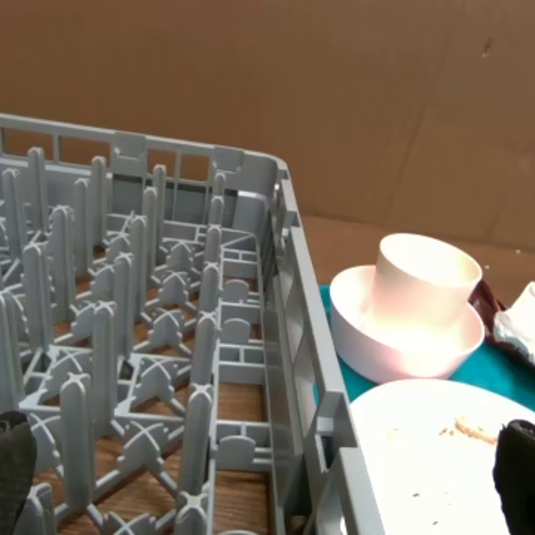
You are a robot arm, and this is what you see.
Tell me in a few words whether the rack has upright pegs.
Yes, it has many upright pegs.

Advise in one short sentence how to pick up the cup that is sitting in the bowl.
Grip the cup gently by its rim or sides and lift it straight up out of the bowl.

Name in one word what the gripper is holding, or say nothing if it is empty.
Nothing

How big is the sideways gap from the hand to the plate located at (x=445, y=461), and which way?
right by 111 mm

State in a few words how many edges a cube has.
Twelve edges

